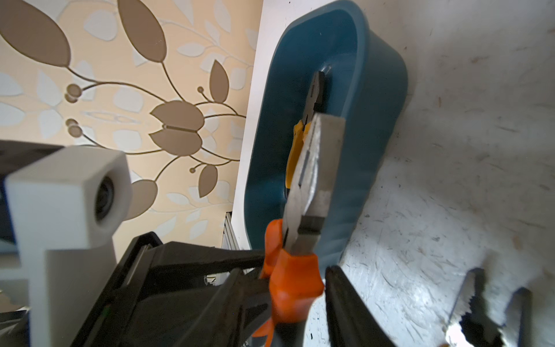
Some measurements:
What planar move lines the claw up with the yellow pliers at (315, 95), no forward motion (m)?
Answer:
0.038 to the right; 0.059 up
How far forward must the end effector still travel before its fingertips draw even with the yellow pliers at (315, 95) (m)?
Answer:
0.180
